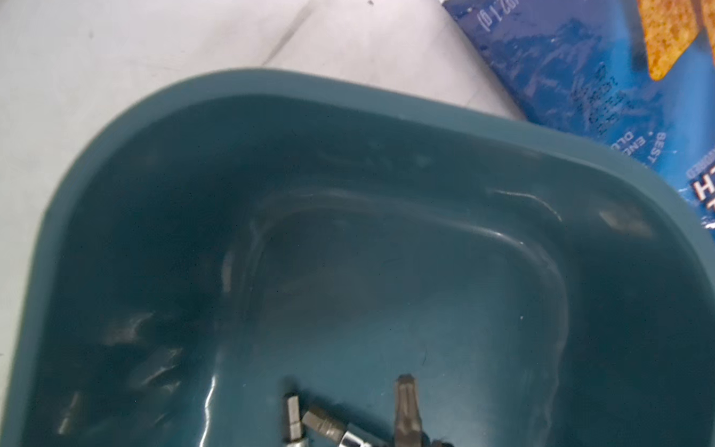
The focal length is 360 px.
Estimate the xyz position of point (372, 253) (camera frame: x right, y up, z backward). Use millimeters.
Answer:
(7, -11, -139)

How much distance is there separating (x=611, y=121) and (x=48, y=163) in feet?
0.673

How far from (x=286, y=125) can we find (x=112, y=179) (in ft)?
0.134

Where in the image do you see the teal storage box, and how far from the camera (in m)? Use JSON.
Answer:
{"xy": [426, 117], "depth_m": 0.081}

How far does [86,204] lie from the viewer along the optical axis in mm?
86

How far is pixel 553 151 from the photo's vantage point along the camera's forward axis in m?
0.078

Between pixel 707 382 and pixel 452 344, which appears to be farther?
pixel 452 344

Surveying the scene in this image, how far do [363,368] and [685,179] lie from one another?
0.133 m

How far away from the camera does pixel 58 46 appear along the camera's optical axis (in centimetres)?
14.9

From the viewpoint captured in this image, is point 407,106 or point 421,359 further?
point 421,359

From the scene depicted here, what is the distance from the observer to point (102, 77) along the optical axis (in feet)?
0.483

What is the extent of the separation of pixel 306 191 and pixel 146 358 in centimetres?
7.3

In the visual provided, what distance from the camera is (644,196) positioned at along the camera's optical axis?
76 mm

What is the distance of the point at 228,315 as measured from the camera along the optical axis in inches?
5.55

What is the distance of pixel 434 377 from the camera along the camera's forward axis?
13.6cm

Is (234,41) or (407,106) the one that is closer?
(407,106)

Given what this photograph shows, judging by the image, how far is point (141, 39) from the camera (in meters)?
0.147

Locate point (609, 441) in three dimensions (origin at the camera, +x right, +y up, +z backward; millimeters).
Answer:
(85, -69, -106)
